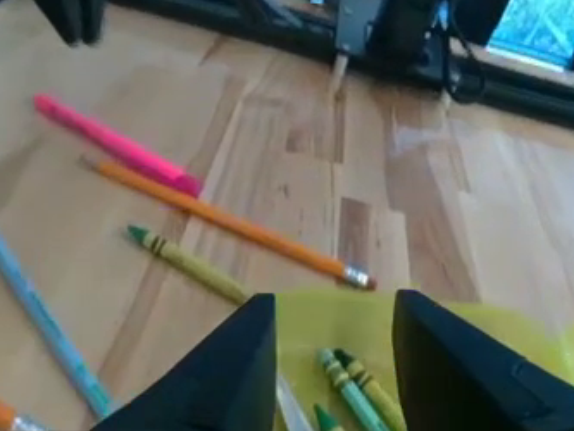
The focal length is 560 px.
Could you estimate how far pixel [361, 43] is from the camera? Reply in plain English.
Looks like 56.9 centimetres.

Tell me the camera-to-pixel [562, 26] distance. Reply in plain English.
259.9 centimetres, roughly.

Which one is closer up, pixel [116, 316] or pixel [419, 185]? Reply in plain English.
Pixel [116, 316].

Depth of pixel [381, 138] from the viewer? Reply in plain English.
46.4 centimetres or so.

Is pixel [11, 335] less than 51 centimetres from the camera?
Yep.

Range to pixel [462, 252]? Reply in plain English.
36.5 centimetres, roughly.

